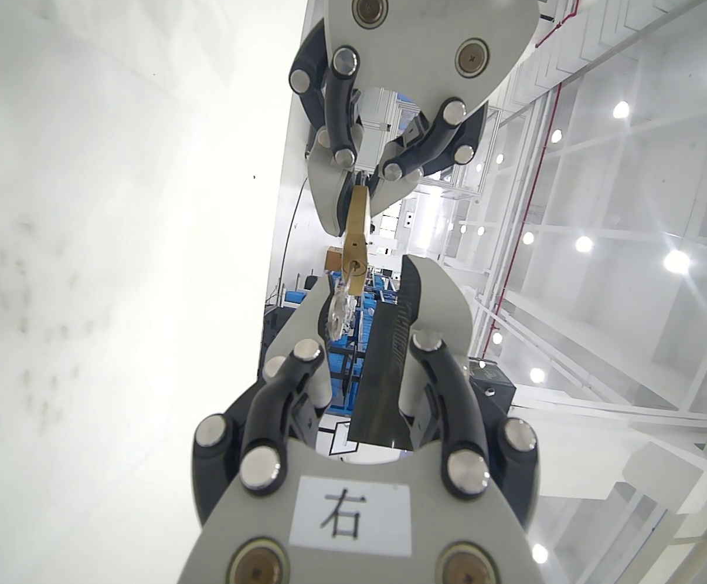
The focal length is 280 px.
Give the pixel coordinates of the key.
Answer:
(339,307)

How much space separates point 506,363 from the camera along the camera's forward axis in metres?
6.352

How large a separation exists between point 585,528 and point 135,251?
8.375m

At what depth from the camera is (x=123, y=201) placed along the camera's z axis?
0.162 meters

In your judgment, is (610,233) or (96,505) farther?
(610,233)

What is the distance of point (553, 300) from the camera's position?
5.681 metres

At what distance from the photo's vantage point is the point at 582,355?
491.7 cm

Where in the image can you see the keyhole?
(354, 267)

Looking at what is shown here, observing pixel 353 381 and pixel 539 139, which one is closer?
pixel 353 381

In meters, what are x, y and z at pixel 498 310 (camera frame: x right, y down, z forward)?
(3.710, 0.467, 7.099)

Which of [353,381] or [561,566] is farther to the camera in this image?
[561,566]

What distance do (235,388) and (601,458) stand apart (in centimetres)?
426.7

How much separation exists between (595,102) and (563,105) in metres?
0.896

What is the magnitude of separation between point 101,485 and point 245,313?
24.0cm

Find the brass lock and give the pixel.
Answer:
(359, 216)

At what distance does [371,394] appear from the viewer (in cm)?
247.6

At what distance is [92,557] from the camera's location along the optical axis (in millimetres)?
184

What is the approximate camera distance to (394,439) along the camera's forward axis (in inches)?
99.90

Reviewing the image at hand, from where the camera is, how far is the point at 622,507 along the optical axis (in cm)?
447.3

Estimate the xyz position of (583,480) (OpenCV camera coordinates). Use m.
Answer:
(2.650, 2.178, 3.088)
